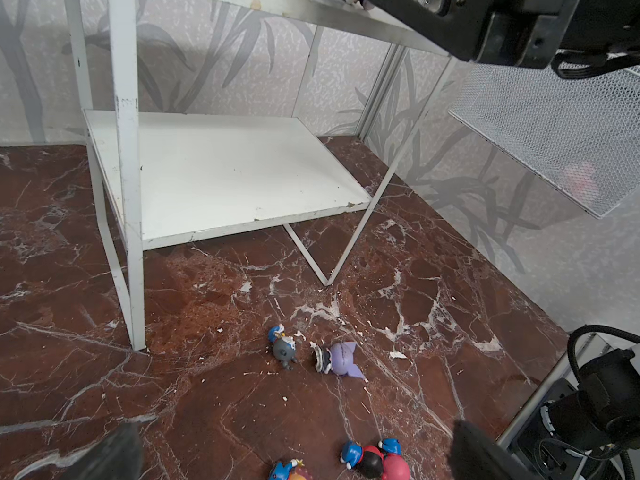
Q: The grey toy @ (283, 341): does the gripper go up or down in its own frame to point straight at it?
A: In gripper coordinates, pointing straight at the grey toy @ (283, 341) requires the gripper to move down.
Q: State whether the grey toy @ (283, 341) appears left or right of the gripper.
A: Left.
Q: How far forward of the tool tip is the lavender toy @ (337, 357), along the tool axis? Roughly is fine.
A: Roughly 25 centimeters ahead of the tips.
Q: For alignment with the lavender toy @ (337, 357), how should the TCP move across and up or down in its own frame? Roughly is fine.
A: To center the lavender toy @ (337, 357) on the tool axis, the gripper moves 6 centimeters right and 20 centimeters down.
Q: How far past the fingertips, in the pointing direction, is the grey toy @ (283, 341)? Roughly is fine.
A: Around 25 centimeters to go.
